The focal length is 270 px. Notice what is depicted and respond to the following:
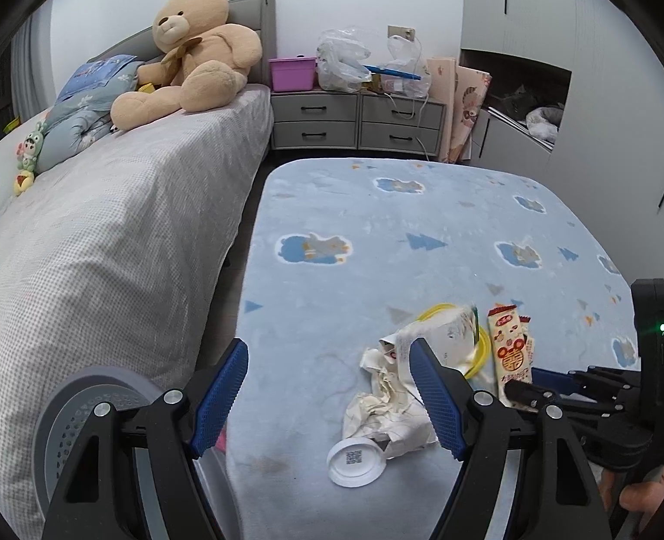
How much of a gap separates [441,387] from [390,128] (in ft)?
4.843

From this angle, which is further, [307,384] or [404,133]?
[404,133]

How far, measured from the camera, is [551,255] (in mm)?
323

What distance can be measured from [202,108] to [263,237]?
73.8 centimetres

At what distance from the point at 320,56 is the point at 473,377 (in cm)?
138.0

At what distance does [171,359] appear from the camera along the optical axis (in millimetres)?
437

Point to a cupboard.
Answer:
(544, 115)

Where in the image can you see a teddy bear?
[197,50]

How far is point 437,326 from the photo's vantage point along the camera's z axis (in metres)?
0.171

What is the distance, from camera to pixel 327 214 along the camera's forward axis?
0.361m

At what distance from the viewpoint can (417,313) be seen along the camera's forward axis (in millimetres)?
251

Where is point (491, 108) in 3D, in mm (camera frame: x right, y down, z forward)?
(827, -846, 1011)

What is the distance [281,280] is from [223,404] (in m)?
0.199

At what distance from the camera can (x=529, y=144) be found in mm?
805

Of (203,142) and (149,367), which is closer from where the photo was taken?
(149,367)

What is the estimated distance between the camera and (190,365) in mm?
513

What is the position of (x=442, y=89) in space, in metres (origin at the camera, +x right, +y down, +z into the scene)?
(0.610, -1.006, 1.132)

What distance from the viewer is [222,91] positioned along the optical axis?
0.688m

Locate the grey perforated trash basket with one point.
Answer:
[80,419]

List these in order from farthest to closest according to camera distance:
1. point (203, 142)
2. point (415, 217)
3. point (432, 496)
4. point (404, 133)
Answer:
point (404, 133) > point (203, 142) > point (415, 217) > point (432, 496)

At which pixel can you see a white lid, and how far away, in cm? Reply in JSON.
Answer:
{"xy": [355, 460], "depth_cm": 15.0}

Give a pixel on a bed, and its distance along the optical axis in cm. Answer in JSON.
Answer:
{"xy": [111, 211], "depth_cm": 30.4}
